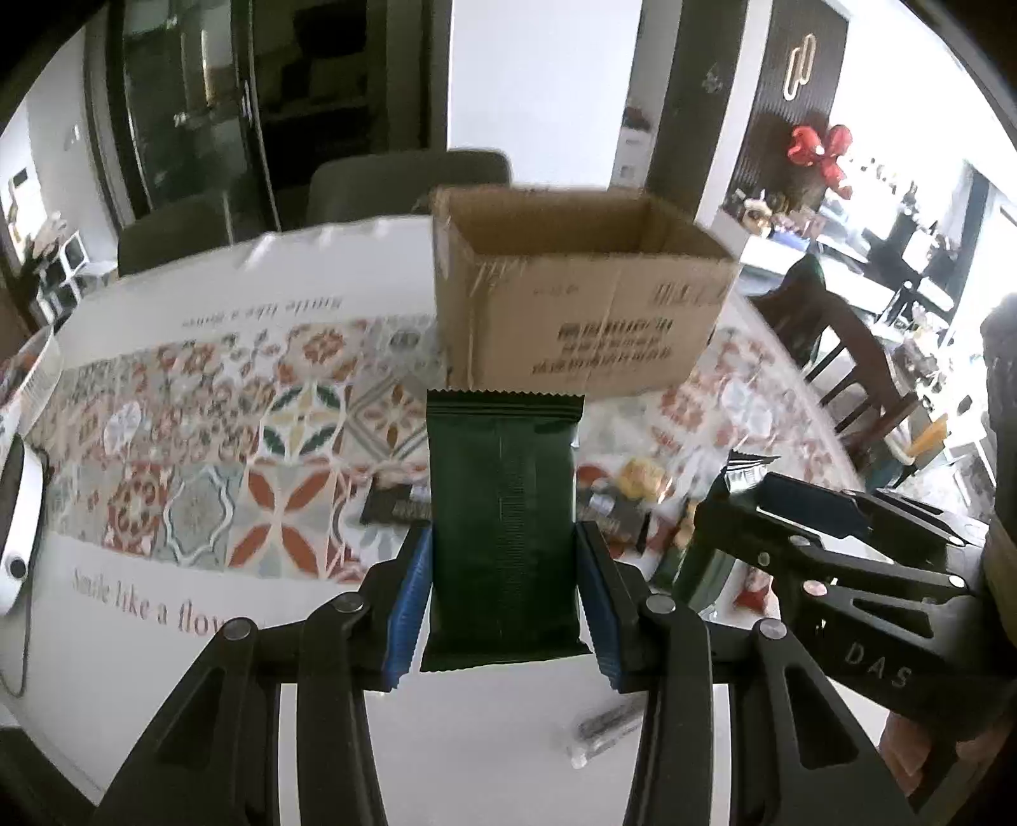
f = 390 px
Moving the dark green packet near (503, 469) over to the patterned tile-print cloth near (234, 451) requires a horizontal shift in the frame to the left.
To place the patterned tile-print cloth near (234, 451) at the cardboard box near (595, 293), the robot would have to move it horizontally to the right in the image.
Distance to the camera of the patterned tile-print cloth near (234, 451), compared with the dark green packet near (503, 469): farther.
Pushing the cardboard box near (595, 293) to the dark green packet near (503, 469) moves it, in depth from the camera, closer
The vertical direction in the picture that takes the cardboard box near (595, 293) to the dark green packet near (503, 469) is down.
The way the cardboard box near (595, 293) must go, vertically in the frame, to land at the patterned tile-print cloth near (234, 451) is down.
